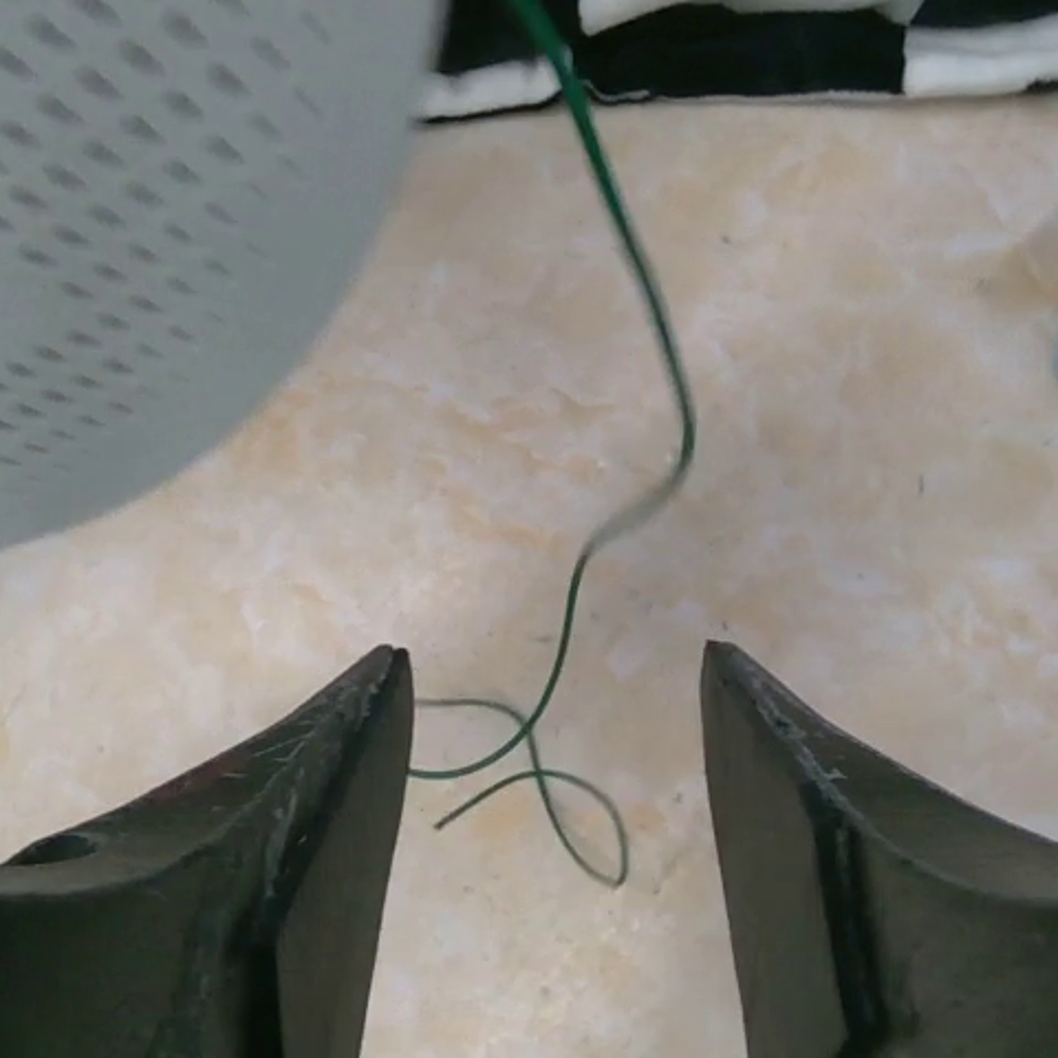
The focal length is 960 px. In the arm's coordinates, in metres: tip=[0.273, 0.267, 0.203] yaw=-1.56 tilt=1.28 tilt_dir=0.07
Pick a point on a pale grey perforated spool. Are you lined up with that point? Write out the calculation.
Pale grey perforated spool: pixel (14, 210)
Where the gripper would land if lowered straight down: (683, 814)
Gap right in the image ≈ -0.025 m
Gap up in the image ≈ 0.015 m
Image right, in the arm's axes = (cos(yaw), sin(yaw)) = (cos(-1.56), sin(-1.56)) = (0.011, -1.000)
Image up, in the arm's axes = (-sin(yaw), cos(yaw)) = (1.000, 0.011)
Move = gap right × image right + gap up × image up = -0.025 × (0.011, -1.000) + 0.015 × (1.000, 0.011) = (0.015, 0.025) m
Target = tip + move = (0.273, 0.267) + (0.015, 0.025) = (0.288, 0.292) m
Distance to move = √(0.015² + 0.025²) = 0.029 m
Lined up (within 0.02 m)? 0.029 ≥ 0.02, so no
